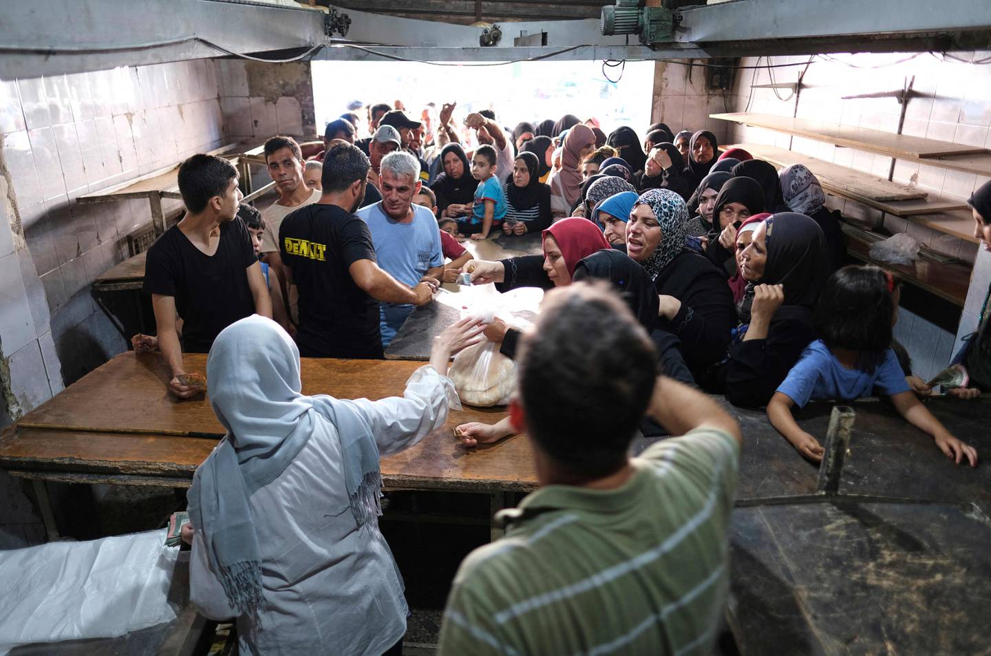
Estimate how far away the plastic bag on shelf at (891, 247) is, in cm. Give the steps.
Edge pixels: (869, 247), (919, 250)
Actual size ≈ 38.1 cm
Apparent size = √((919 − 869)² + (250 − 247)²) = 50 px
Focal length ≈ 610 px
Distance = focal length × actual size ÷ apparent size = 610 × 38.1 ÷ 50 = 464.8 cm
